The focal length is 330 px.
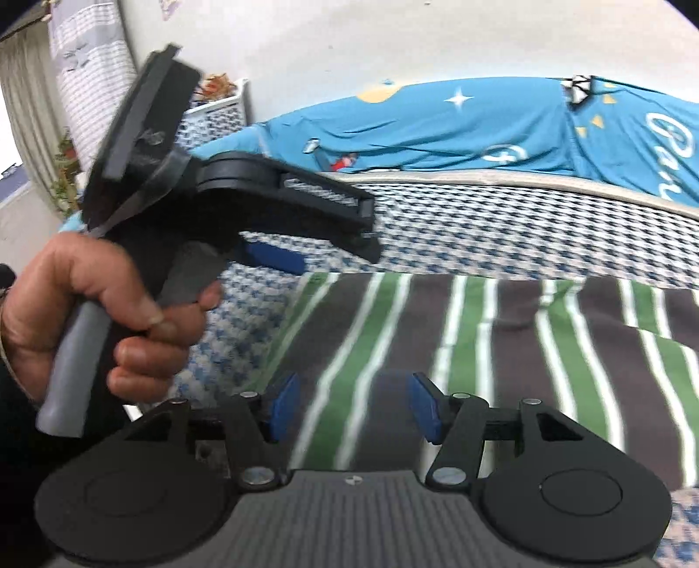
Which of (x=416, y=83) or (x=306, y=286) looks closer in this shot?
(x=306, y=286)

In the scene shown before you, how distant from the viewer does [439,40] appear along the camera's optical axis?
447 millimetres

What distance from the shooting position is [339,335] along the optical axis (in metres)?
0.256

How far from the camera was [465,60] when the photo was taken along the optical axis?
0.447 m

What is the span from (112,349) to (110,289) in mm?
33

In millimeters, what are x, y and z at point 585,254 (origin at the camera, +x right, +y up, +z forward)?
(228, 47, 259)

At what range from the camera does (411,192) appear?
47.3 cm

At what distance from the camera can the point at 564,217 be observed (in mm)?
316

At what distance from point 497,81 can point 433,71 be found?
0.503 ft

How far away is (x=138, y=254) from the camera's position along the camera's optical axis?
13.1 centimetres

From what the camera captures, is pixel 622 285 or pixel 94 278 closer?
pixel 94 278

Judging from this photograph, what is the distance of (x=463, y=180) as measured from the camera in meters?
0.468

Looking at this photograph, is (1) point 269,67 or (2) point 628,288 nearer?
(2) point 628,288

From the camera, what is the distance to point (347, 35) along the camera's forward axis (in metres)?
0.534

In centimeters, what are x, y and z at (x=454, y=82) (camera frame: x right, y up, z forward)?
(17.3, 37.8, 44.7)

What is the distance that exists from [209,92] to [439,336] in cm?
101.2

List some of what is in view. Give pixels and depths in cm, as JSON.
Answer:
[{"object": "striped garment", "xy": [503, 350], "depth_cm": 19.6}, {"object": "houndstooth cover", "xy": [503, 227], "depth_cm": 33.4}]

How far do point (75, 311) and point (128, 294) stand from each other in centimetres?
3.4
